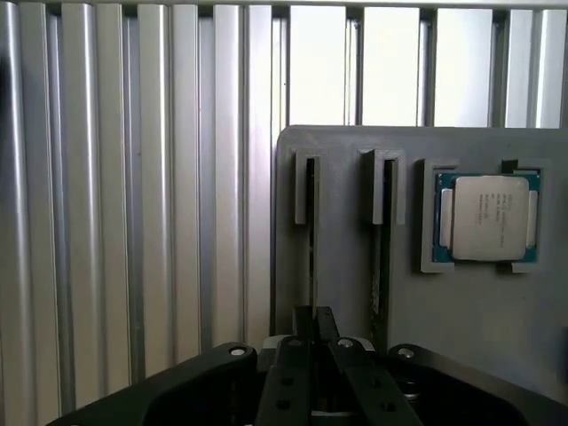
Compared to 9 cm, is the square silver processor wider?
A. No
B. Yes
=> A. No
